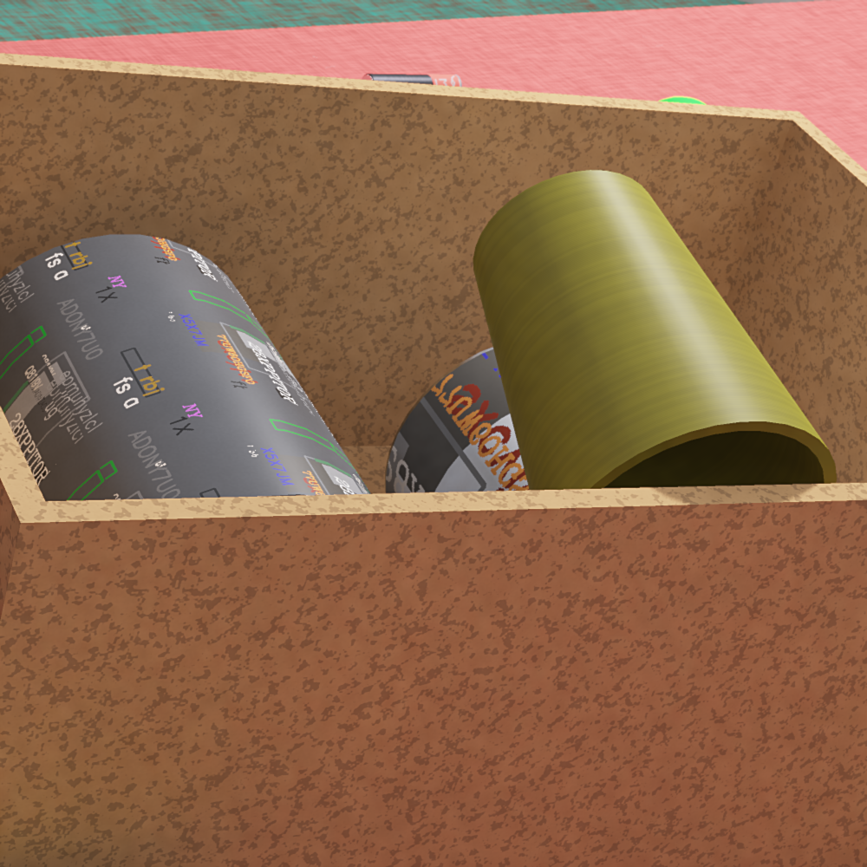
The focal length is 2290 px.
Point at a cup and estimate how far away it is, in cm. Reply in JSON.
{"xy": [628, 350], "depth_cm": 50.1}
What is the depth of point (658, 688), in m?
0.505
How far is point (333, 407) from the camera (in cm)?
67.9
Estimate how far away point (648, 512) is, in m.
0.472
